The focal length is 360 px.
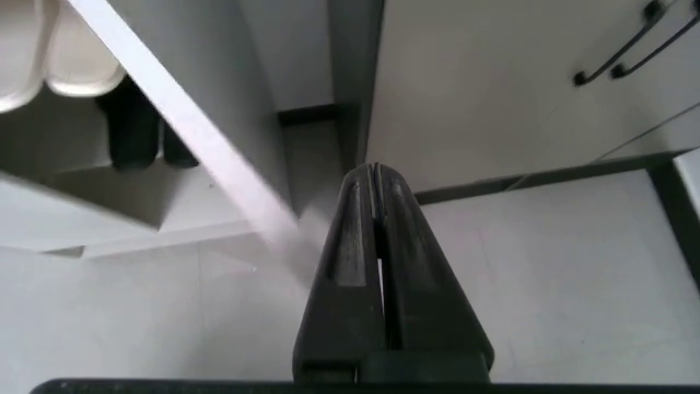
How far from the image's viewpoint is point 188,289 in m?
0.94

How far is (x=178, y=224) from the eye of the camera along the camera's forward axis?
815mm

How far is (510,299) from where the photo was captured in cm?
92.7

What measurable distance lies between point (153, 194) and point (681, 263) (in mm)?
1378

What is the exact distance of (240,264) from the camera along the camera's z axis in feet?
3.11

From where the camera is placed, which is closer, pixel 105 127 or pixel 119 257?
pixel 105 127

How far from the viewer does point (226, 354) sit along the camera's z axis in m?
0.92

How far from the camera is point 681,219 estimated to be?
0.98 m

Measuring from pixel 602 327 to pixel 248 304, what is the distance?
92.2 cm

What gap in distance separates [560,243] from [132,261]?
1.15 m

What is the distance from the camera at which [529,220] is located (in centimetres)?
98.0

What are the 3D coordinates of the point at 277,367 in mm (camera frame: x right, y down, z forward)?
(-181, 444, 927)

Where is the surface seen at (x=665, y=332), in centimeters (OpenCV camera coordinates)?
(83.7, 35.9, 93.7)

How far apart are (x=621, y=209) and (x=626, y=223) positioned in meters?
0.04

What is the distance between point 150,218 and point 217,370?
423 mm

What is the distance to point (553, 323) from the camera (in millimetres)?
915

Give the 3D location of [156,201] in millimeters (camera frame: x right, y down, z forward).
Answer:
(-441, 15, 833)

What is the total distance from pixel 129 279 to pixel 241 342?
337 mm

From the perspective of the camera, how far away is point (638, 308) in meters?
0.93

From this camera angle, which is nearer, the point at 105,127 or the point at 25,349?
the point at 105,127

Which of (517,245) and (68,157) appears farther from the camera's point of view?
(517,245)
